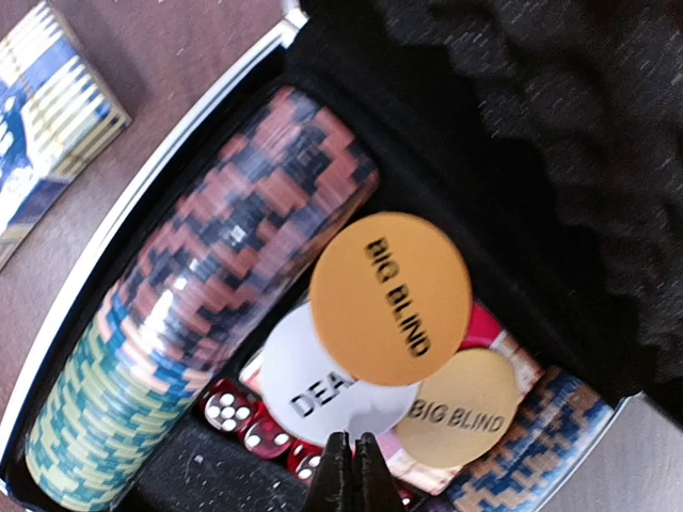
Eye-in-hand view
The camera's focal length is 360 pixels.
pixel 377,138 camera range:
8.6 cm
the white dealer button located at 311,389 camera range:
9.7 cm
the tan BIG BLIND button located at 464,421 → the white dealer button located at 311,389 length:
5.6 cm
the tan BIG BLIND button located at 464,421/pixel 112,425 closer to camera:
Pixel 112,425
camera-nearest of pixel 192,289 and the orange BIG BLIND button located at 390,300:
Pixel 192,289
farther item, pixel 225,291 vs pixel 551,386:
Pixel 551,386
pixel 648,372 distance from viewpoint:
11.1 cm
